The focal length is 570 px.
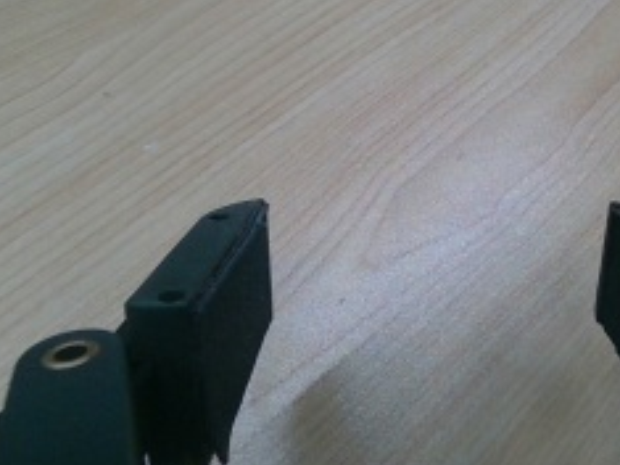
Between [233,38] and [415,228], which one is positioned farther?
[233,38]

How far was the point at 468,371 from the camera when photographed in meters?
0.122

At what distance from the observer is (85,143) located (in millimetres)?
182

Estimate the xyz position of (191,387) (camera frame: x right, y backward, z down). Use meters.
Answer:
(-0.014, -0.073, 0.019)

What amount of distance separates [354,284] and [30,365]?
3.21 inches

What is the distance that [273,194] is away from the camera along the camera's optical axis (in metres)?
0.159

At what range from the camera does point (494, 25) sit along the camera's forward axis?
184 millimetres

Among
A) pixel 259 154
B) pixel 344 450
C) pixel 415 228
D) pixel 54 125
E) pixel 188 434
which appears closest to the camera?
pixel 188 434

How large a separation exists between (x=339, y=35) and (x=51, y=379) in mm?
157

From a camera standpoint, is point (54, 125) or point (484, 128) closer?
point (484, 128)

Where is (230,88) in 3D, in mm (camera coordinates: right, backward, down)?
(-25, -187, -46)

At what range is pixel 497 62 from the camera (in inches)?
6.85

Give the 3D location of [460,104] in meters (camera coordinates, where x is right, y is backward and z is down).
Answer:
(0.045, -0.167, -0.038)

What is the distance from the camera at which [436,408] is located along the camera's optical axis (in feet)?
0.389

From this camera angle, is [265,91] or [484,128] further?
[265,91]

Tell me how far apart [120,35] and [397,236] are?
0.134m

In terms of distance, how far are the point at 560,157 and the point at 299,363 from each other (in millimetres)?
88

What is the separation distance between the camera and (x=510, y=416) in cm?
11.5

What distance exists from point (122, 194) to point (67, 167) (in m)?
0.023

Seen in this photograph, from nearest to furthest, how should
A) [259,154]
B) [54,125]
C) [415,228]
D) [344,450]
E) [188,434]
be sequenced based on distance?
[188,434]
[344,450]
[415,228]
[259,154]
[54,125]

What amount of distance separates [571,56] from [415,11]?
0.056m

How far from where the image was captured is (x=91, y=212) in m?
0.166

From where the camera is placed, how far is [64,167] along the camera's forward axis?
0.178 meters
